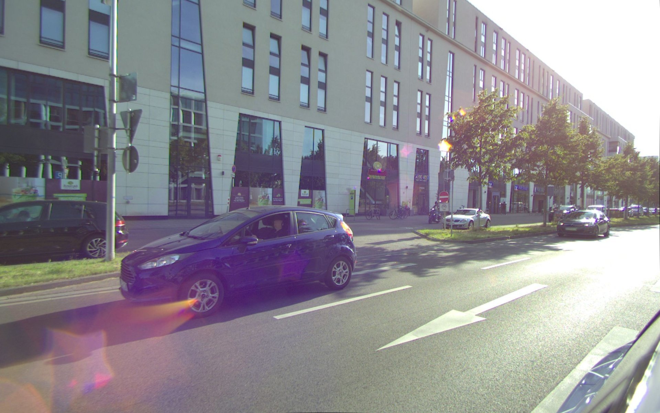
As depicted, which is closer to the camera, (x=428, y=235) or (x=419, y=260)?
(x=419, y=260)

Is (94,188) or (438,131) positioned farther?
(438,131)

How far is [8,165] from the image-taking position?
15.8 metres

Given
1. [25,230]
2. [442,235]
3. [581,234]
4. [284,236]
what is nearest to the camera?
[284,236]

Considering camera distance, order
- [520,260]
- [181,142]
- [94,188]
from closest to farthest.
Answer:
[520,260]
[94,188]
[181,142]

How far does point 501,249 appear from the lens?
12.2 metres

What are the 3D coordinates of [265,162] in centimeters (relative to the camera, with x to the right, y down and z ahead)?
(-428, -273, 2438)

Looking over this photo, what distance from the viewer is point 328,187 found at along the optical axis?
92.0 ft

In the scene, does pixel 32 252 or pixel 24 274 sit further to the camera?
pixel 32 252

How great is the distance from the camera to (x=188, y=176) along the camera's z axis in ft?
68.8

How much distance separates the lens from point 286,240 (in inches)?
213

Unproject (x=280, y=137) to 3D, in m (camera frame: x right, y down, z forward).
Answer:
(-3.32, -4.59, 25.08)

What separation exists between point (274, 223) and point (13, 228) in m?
5.92

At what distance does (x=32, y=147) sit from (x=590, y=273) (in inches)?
869

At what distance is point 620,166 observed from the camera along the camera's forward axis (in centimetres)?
3516

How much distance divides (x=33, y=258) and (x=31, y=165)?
34.8 ft

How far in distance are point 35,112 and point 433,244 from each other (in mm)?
19208

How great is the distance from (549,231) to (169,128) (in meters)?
23.1

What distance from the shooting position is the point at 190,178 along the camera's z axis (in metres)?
21.1

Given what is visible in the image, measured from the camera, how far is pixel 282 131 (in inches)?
986

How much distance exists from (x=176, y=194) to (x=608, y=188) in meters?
35.9

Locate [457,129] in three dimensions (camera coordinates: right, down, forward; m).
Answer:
(6.47, -3.44, 16.71)

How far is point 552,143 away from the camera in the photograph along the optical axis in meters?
22.5
